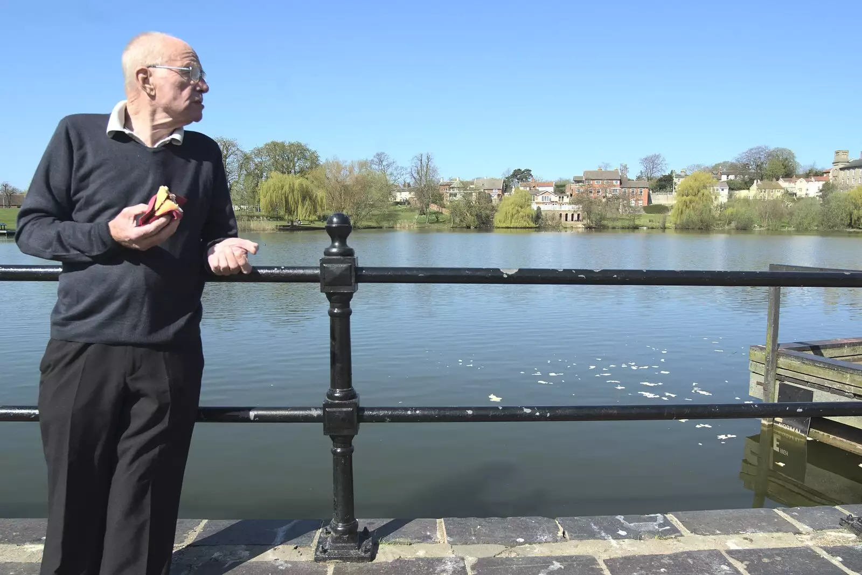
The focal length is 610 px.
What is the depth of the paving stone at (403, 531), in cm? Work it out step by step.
Edge pixels: (360, 524), (437, 524)
True span: about 29.4 cm
Span in pixels = 437 - 360 = 77 px
Depth = focal length * true span / span in pixels = 610 * 29.4 / 77 = 232.9 cm
